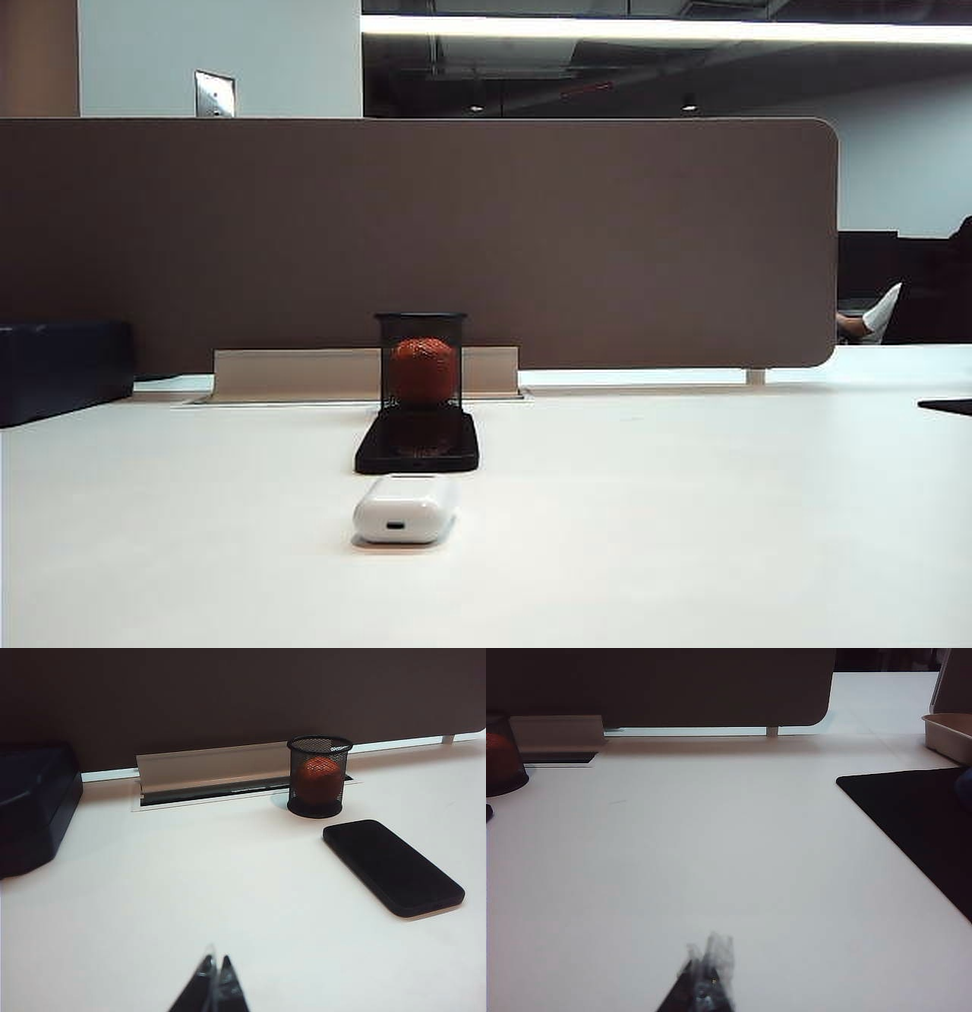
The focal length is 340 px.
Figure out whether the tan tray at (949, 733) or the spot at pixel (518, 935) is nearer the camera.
spot at pixel (518, 935)
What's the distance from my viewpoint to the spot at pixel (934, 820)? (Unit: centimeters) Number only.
42.3
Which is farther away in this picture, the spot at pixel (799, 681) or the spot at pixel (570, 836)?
spot at pixel (799, 681)
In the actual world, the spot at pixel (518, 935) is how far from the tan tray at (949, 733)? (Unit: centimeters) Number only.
65.5
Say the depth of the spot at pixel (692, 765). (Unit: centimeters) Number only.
57.9
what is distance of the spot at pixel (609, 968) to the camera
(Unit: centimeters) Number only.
25.6
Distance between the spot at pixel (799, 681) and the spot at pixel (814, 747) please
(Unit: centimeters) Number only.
12.2
